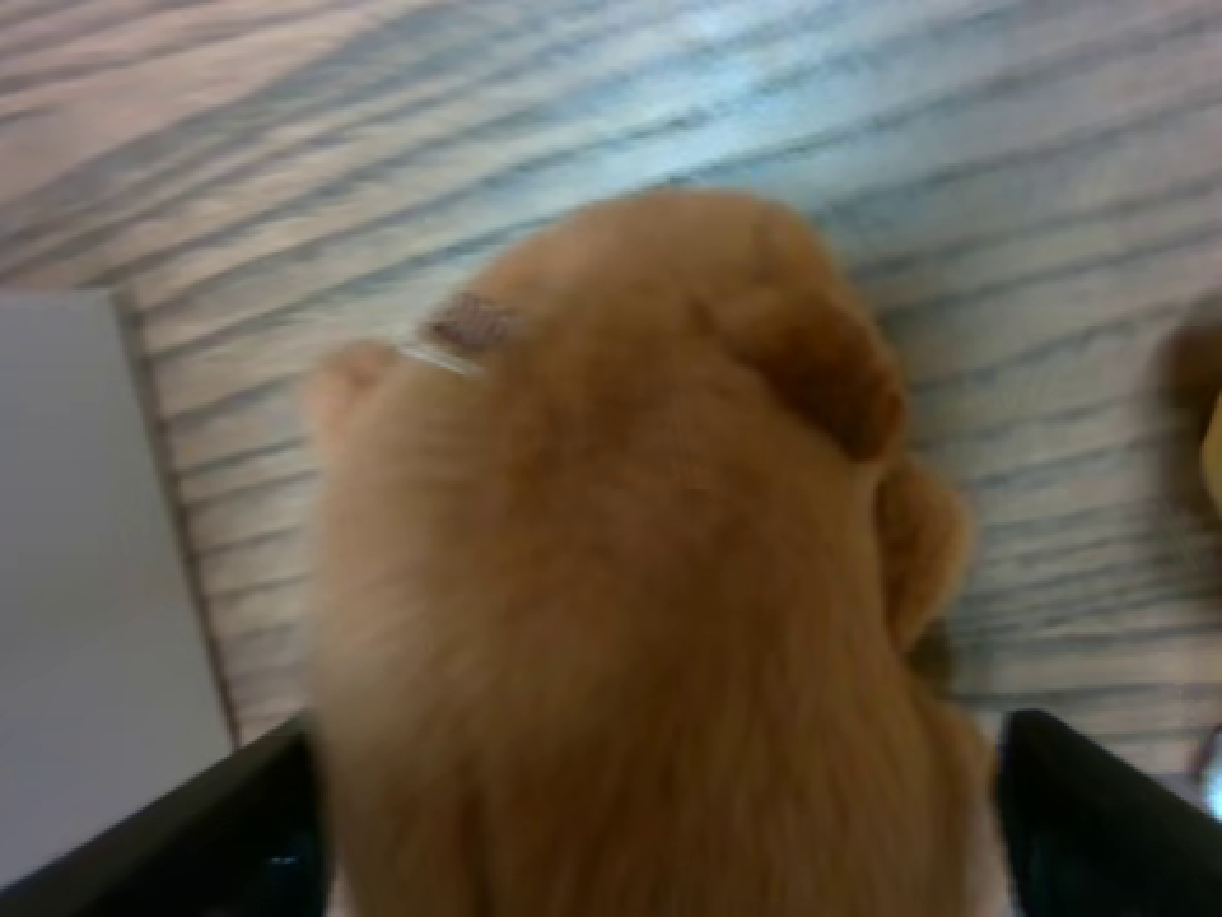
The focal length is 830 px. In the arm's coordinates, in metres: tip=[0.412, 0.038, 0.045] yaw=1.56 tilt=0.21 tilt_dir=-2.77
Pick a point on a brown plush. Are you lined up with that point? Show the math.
Brown plush: at (645, 538)
Spot straight below the gripper: (660, 758)
Gap right in the image ≈ -0.001 m
Gap up in the image ≈ 0.027 m
Image right, in the arm's axes = (cos(yaw), sin(yaw)) = (cos(1.56), sin(1.56)) = (0.011, 1.000)
Image up, in the arm's axes = (-sin(yaw), cos(yaw)) = (-1.000, 0.011)
Move = gap right × image right + gap up × image up = -0.001 × (0.011, 1.000) + 0.027 × (-1.000, 0.011) = (-0.027, -0.001) m
Target = tip + move = (0.412, 0.038) + (-0.027, -0.001) = (0.385, 0.037) m
Length of the move = √((-0.027)² + (-0.001)²) = 0.027 m
Lined up (within 0.02 m)? 0.027 ≥ 0.02, so no
